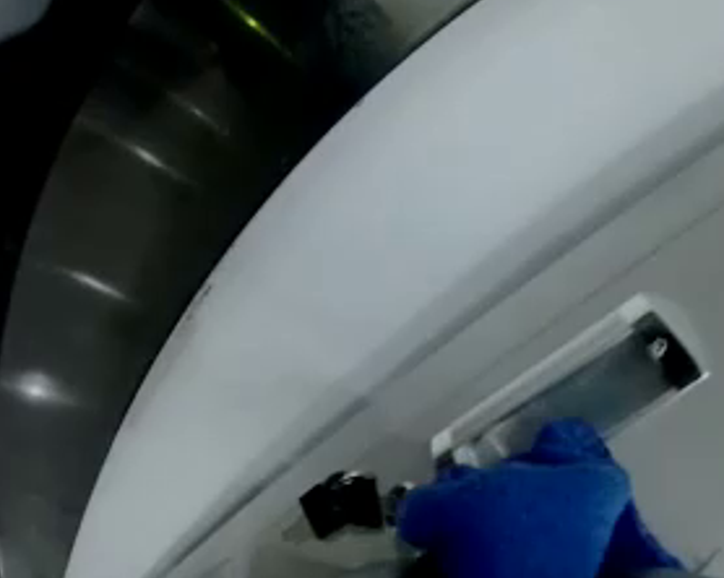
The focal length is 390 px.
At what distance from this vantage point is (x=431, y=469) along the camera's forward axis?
15.1 cm

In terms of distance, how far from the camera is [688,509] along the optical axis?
0.069 m

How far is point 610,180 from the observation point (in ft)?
0.601

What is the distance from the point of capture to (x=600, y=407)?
10.7cm

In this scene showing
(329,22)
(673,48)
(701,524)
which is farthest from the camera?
(673,48)

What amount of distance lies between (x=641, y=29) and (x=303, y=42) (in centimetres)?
15.4

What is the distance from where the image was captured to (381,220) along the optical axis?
20.6cm

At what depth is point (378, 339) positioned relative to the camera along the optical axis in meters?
0.242

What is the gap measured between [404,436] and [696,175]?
0.577 ft

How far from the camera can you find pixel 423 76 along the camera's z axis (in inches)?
6.79

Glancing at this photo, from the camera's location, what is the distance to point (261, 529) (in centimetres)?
23.4

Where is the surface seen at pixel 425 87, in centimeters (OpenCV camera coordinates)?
(2.4, -9.1, 17.5)

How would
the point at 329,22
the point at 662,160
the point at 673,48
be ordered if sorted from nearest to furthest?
1. the point at 329,22
2. the point at 673,48
3. the point at 662,160

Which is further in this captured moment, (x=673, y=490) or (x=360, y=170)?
(x=360, y=170)

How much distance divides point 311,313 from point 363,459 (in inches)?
3.41

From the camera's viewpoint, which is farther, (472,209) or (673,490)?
(472,209)

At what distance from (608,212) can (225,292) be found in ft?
0.705

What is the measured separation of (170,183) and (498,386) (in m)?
0.149

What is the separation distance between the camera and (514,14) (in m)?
0.155

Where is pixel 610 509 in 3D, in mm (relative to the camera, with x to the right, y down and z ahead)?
(55, 51, 69)

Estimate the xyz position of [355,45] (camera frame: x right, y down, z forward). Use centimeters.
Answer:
(-0.6, -8.0, 13.0)

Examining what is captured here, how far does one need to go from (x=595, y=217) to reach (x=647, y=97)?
7.0cm

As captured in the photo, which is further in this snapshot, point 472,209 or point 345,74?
point 472,209
